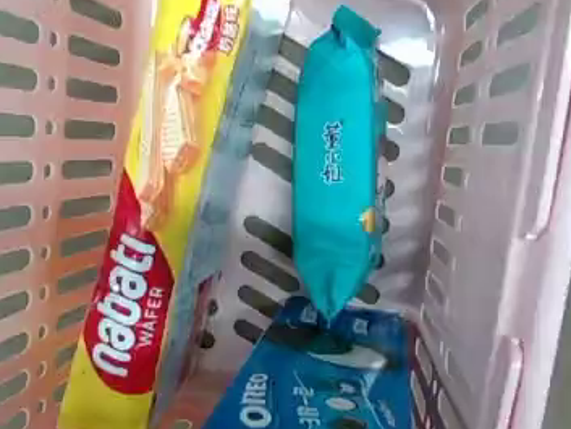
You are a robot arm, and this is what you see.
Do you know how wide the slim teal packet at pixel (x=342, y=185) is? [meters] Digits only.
0.036

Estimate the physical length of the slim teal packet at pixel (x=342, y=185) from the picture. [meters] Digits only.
0.131

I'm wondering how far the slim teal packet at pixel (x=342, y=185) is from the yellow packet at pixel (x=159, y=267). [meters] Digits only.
0.086

